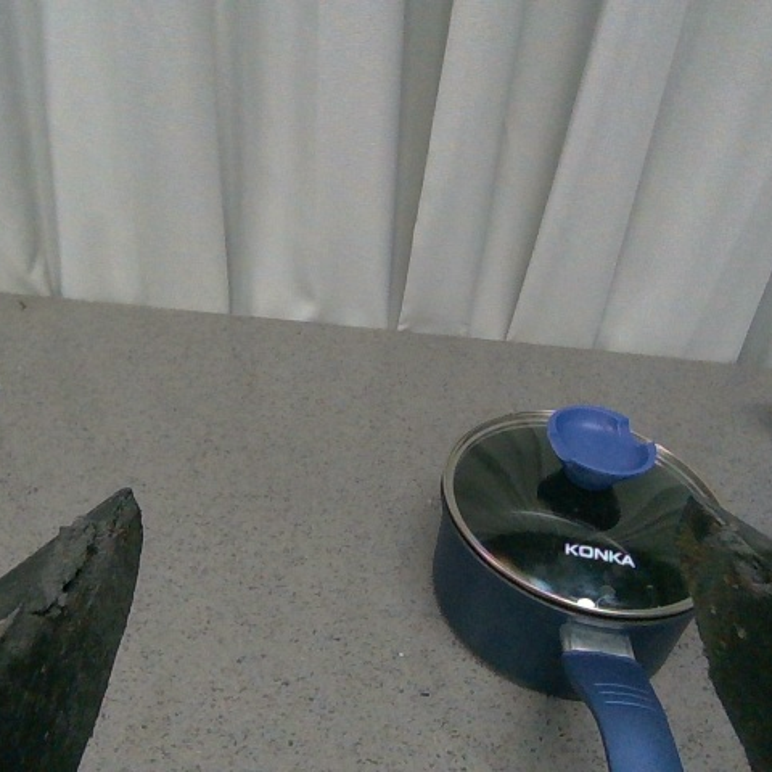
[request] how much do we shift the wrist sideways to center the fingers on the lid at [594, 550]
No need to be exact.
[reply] 12 centimetres to the right
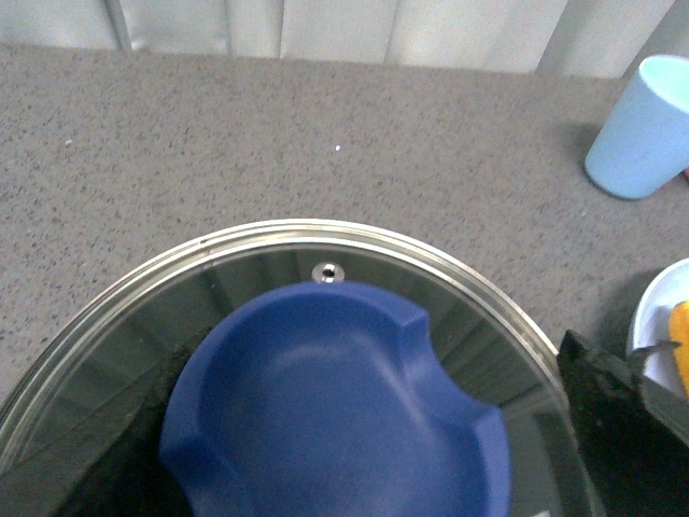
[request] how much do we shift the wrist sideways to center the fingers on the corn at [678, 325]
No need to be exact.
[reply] 18 centimetres to the right
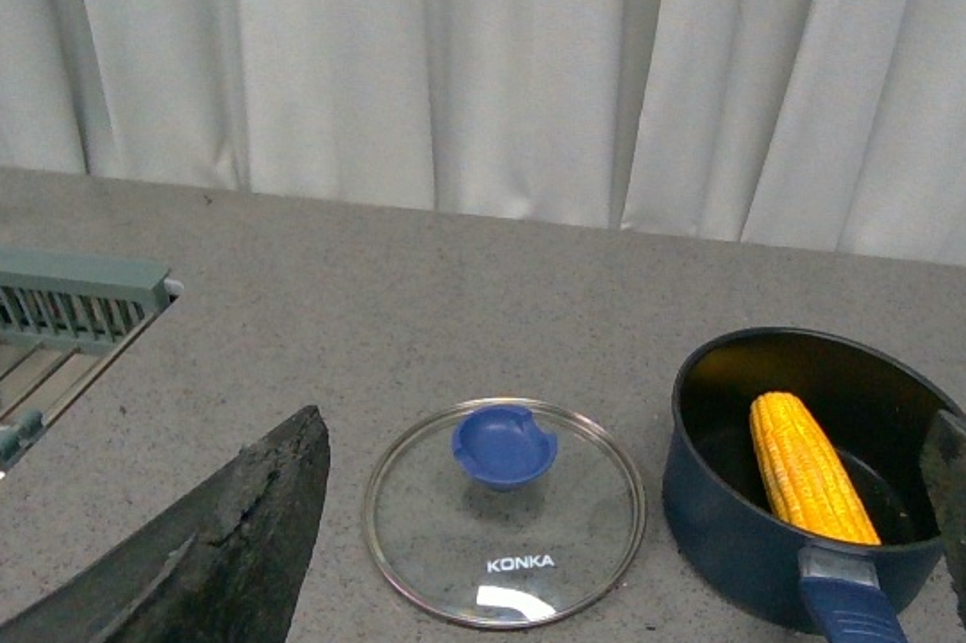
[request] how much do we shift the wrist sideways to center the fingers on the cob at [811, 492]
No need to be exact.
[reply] 13 centimetres to the right
